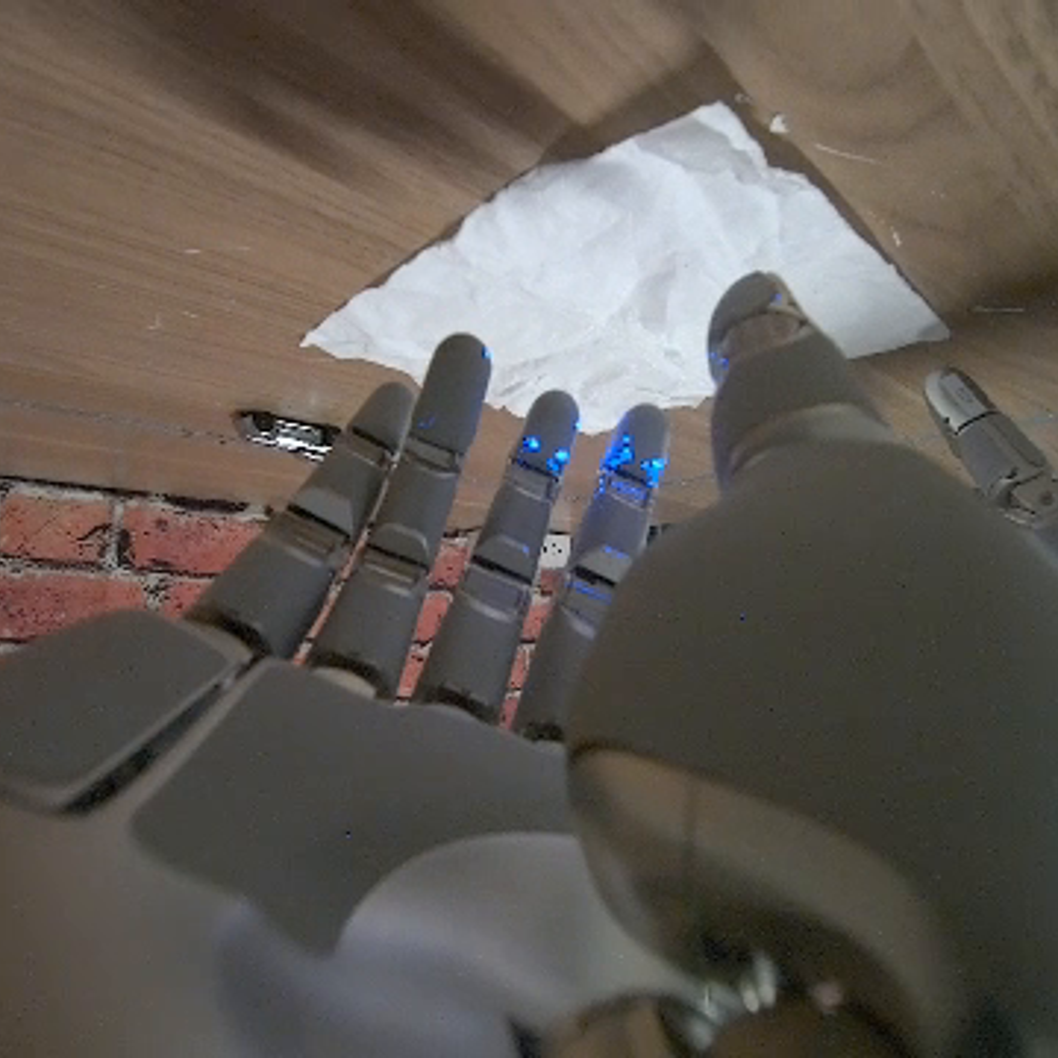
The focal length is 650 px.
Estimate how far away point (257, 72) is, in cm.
14.9
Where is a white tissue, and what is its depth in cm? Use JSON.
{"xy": [583, 274], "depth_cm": 22.8}
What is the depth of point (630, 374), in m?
0.327
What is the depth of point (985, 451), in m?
0.247
